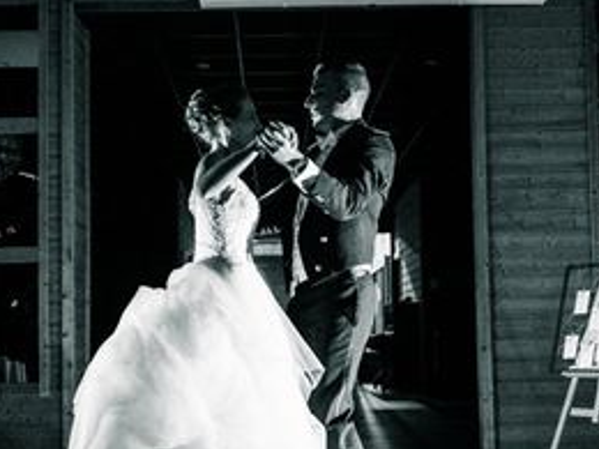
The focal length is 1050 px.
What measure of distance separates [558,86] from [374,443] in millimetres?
3213

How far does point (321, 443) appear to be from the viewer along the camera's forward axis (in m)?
3.52

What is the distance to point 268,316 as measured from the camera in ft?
11.9

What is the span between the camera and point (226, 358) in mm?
3470

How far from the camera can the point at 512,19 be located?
7377 mm

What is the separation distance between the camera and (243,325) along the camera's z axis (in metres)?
3.56

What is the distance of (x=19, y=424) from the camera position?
6.95 m

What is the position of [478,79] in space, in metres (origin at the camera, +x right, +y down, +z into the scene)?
(1.23, -1.00, 7.34)

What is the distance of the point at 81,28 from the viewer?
7634 mm

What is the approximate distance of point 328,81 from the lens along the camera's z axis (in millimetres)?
3914

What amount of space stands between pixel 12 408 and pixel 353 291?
13.0ft

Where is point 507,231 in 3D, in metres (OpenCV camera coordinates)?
(1.42, 0.05, 7.19)

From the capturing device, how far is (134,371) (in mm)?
3410

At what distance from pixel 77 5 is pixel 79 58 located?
1.21 ft

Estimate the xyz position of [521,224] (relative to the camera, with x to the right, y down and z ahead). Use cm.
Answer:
(152, 0, 720)
